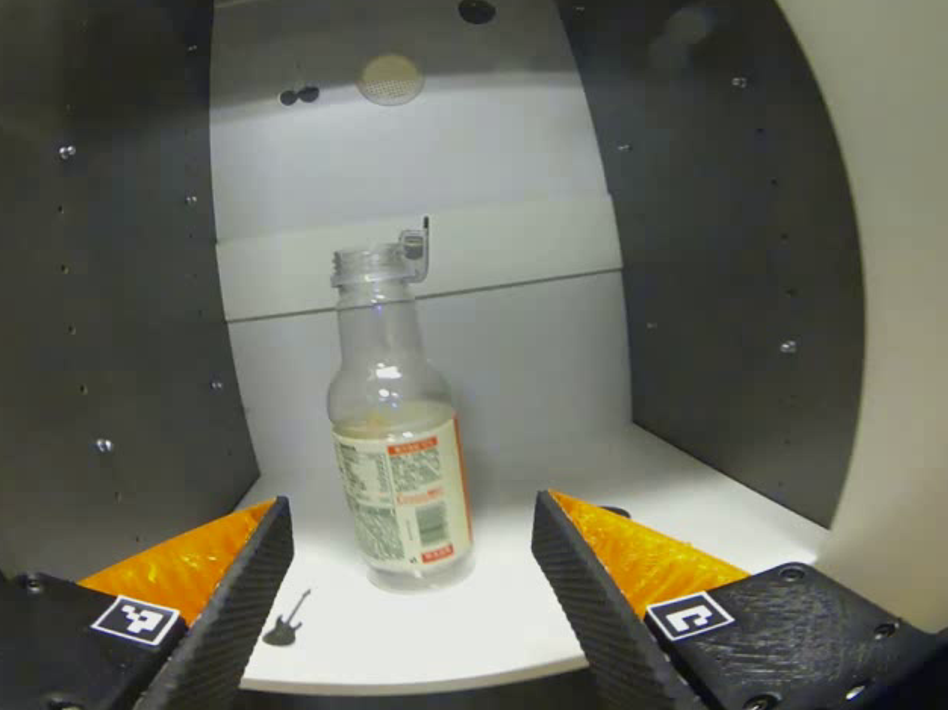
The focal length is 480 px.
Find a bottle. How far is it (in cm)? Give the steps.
Position in the image: (389, 397)
Edge pixels: (331, 423), (451, 404)
Apparent span = √((451 - 331)² + (423 - 404)²) = 121 px
True span ≈ 5.1 cm
Depth = focal length × true span / apparent span = 480 × 5.1 / 121 = 20.2 cm
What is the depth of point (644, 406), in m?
0.353
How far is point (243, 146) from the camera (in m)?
0.359
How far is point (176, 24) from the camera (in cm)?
28.5
